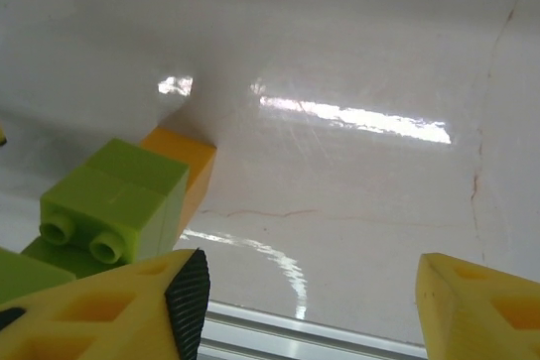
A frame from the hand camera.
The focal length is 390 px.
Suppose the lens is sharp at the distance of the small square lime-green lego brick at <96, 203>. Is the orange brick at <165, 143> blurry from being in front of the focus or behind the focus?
behind the focus
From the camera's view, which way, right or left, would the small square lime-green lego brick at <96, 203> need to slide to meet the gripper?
right
